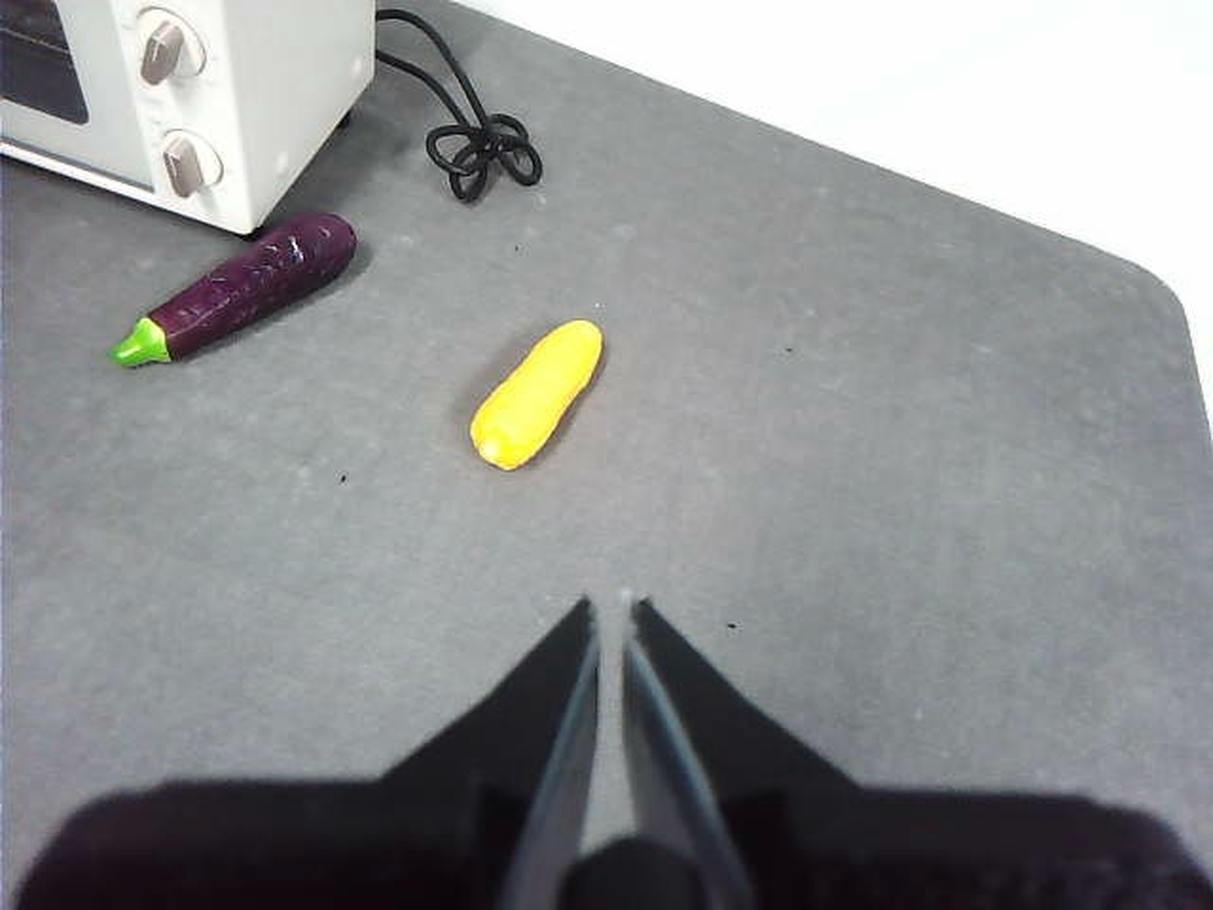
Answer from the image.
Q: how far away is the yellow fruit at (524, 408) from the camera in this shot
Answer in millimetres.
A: 513
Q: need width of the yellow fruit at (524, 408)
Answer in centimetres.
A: 4.0
